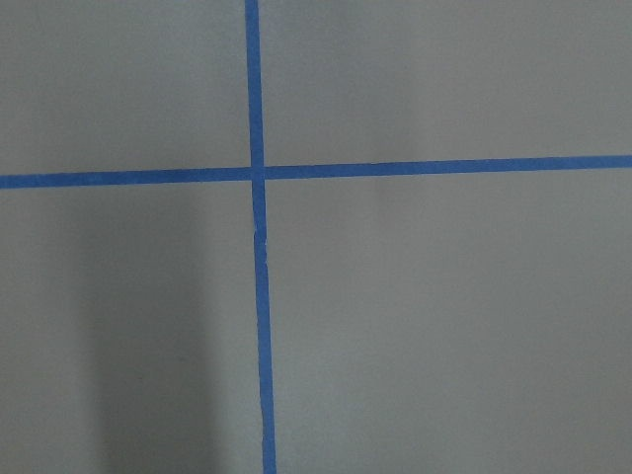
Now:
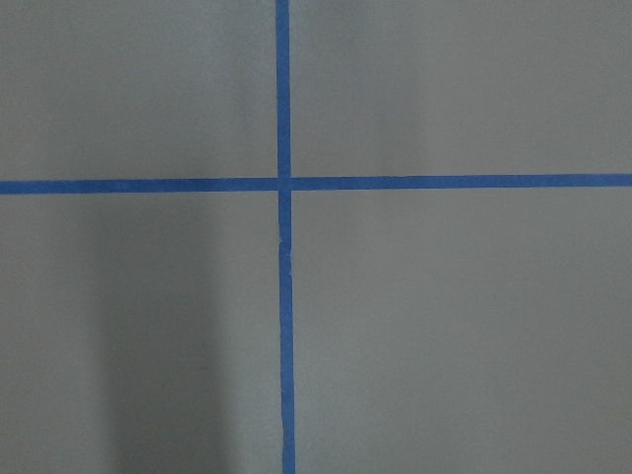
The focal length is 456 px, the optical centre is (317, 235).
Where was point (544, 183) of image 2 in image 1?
[518, 167]
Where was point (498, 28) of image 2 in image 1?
[467, 13]
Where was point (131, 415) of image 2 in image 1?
[110, 407]
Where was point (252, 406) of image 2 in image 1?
[230, 396]
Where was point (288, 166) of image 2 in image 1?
[261, 155]
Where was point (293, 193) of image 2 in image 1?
[267, 182]
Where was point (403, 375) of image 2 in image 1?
[381, 362]
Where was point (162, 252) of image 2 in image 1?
[137, 244]
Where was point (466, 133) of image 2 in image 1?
[438, 119]
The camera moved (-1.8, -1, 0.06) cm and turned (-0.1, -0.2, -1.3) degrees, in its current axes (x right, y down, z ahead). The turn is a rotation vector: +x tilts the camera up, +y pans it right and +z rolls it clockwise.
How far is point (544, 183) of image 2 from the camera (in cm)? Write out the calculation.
In image 1: (518, 167)
Lens distortion: small
Without the rotation = (518, 167) rotated by (0.1, 0.2, 1.3) degrees = (521, 171)
Shift in x = 521 - 544 = -23 px
Pixels from centre = 521 - 317 = 204 px
Depth = (focal length × move right - pixels from centre × move ahead) / shift = (456 × (-1.8) - 204 × 0.06) / (-23) = (-820.8 - 12.24) / (-23) = -833.04 / (-23) = 36.2 cm
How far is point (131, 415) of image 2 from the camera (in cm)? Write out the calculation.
In image 1: (110, 407)
Lens distortion: small
Without the rotation = (110, 407) rotated by (0.1, 0.2, 1.3) degrees = (108, 401)
Shift in x = 108 - 131 = -23 px
Pixels from centre = 108 - 317 = -209 px
Depth = (focal length × move right - pixels from centre × move ahead) / shift = (456 × (-1.8) - (-209) × 0.06) / (-23) = (-820.8 - (-12.54)) / (-23) = -808.26 / (-23) = 35.1 cm
